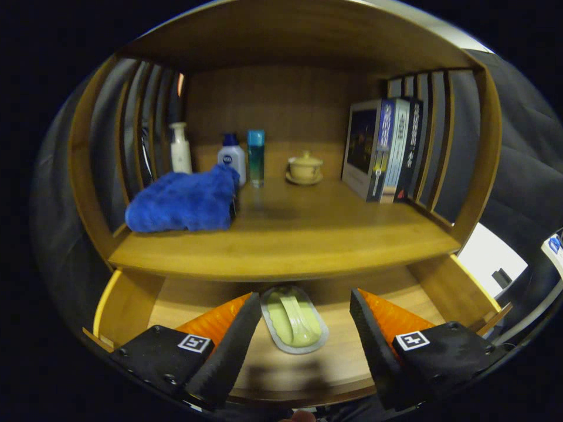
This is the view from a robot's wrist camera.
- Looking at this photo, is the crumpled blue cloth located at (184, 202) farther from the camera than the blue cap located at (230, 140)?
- no
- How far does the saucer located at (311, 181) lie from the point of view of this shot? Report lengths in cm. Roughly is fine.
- 42 centimeters
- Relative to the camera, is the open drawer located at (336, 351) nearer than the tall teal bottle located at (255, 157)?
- yes
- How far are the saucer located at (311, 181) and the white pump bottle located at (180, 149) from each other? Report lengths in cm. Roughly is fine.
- 32 centimeters
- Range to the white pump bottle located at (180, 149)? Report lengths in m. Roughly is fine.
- 0.37 meters
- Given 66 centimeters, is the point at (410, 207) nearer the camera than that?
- yes
